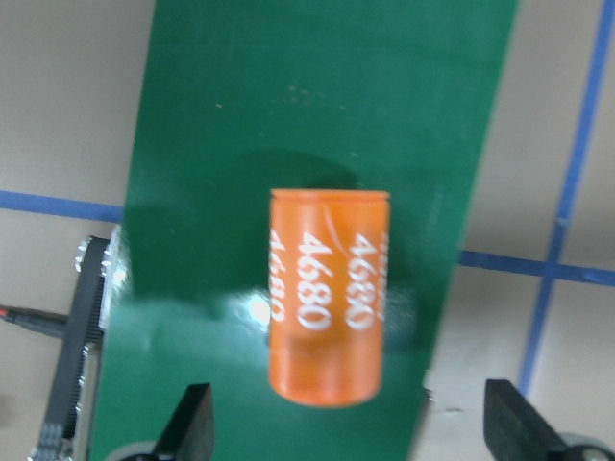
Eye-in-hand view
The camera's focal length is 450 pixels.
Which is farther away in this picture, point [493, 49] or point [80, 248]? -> Point [80, 248]
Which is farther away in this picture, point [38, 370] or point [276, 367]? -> Point [38, 370]
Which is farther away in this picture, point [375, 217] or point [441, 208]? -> Point [441, 208]
